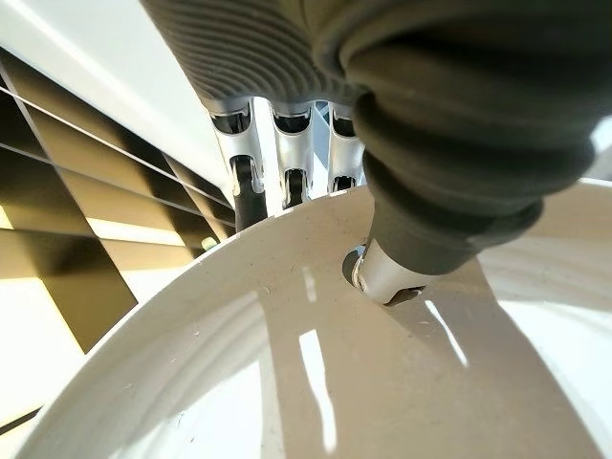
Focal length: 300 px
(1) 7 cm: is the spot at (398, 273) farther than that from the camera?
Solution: yes
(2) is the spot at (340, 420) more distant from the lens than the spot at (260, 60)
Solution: yes
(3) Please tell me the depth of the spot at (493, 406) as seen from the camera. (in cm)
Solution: approximately 9.8 cm
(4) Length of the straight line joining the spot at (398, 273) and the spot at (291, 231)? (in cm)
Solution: approximately 4.8 cm
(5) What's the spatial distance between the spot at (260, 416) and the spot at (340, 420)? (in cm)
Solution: approximately 2.8 cm
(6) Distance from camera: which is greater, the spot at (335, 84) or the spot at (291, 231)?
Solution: the spot at (291, 231)
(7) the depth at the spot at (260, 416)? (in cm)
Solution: approximately 10.6 cm
